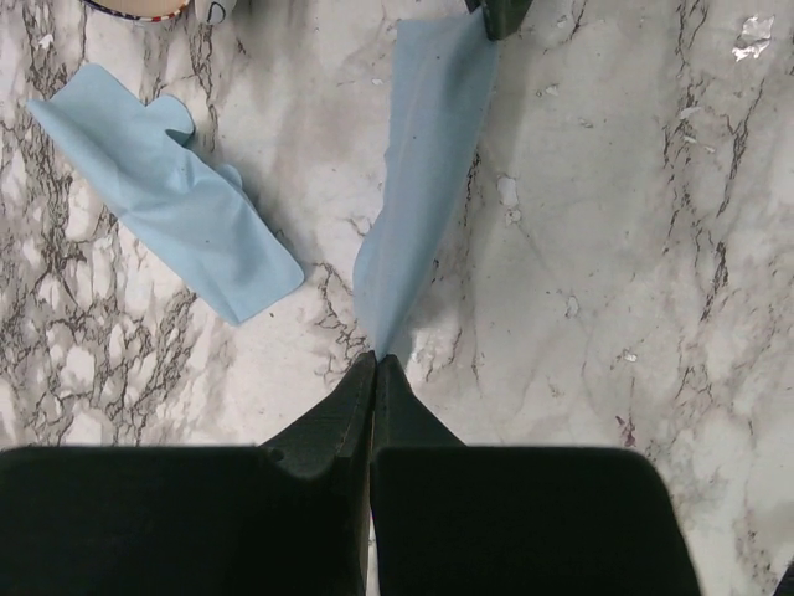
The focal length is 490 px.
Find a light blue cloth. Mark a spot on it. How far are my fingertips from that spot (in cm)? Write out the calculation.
Where the fingertips would meet: at (379, 365), depth ≈ 14.9 cm
Light blue cloth: at (189, 210), depth ≈ 21.9 cm
Forward = object depth - fingertip depth = 21.9 - 14.9 = 7.0 cm
Right of the fingertips ≈ -8.9 cm
Down from the fingertips ≈ -6.1 cm
Distance = √(forward² + right² + down²) = √(7.0² + (-8.9)² + (-6.1)²) = 12.9 cm
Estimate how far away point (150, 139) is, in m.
0.237
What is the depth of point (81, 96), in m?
0.242
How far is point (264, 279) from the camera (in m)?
0.233
